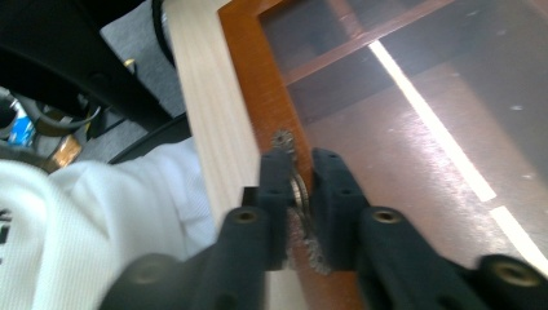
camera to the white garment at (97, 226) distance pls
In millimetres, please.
roughly 249 mm
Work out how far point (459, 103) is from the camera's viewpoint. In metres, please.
roughly 0.164 m
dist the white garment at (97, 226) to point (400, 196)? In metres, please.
roughly 0.249 m
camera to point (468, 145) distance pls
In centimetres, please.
roughly 14.9 cm
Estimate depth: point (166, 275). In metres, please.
roughly 0.057 m
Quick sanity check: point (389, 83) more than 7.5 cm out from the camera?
yes
